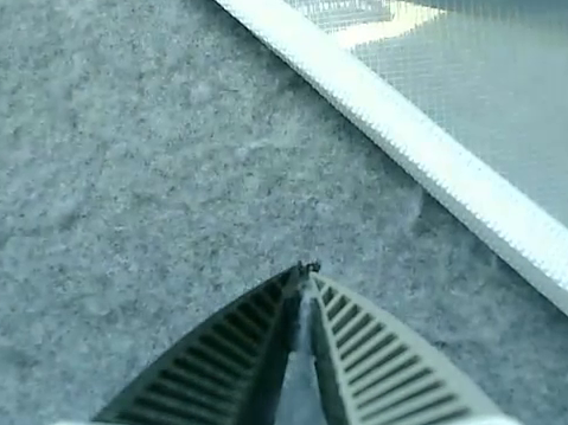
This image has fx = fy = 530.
camera depth of point column 231, row 65: 16.6 cm
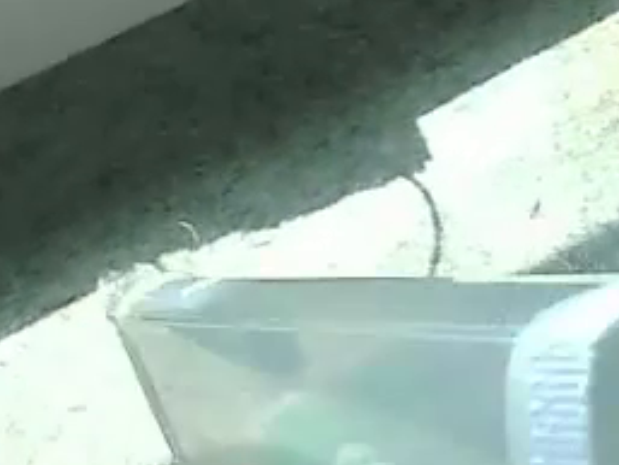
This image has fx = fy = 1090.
camera depth of point column 531, row 71: 43.9 cm
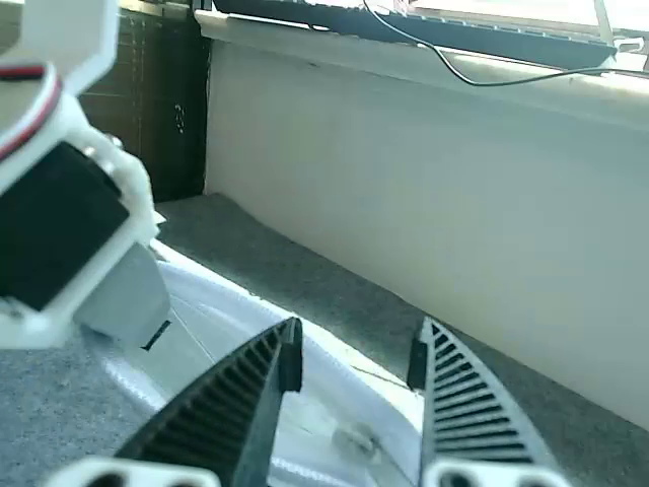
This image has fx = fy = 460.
camera depth of point column 539, row 254: 42.0 cm
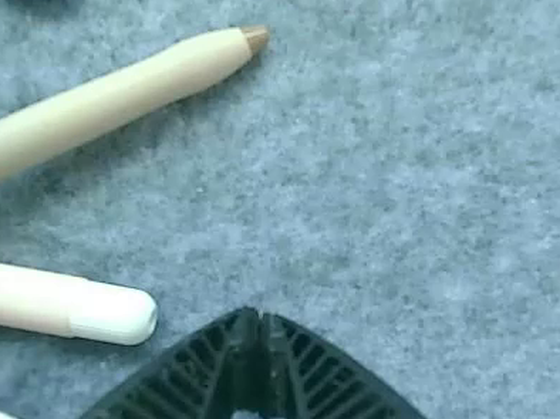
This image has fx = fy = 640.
camera depth of point column 282, row 351: 11.4 cm
